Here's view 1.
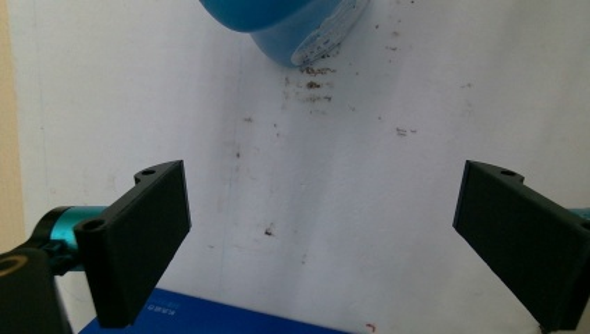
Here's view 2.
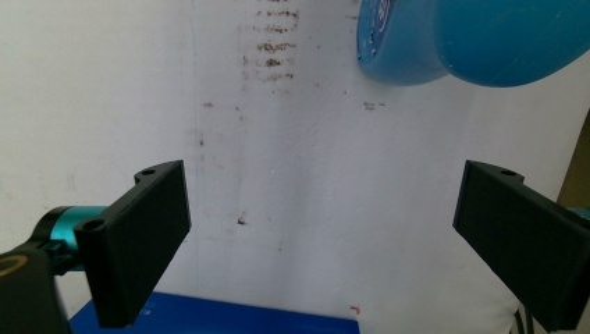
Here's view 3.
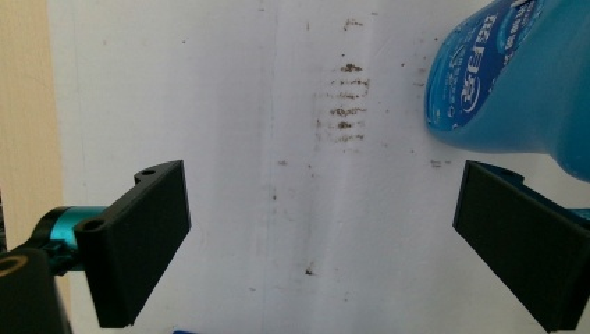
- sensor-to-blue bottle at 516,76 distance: 0.12 m
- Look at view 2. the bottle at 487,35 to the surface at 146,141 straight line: 0.24 m
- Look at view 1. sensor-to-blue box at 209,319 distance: 0.28 m
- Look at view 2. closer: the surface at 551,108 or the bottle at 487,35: The bottle at 487,35
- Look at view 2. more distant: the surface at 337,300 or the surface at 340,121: The surface at 337,300
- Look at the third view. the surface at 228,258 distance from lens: 0.28 m
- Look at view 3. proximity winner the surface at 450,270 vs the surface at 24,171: The surface at 450,270
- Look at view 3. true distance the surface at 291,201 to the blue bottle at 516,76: 0.18 m
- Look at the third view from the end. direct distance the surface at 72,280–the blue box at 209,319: 0.16 m
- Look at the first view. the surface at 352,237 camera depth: 0.27 m
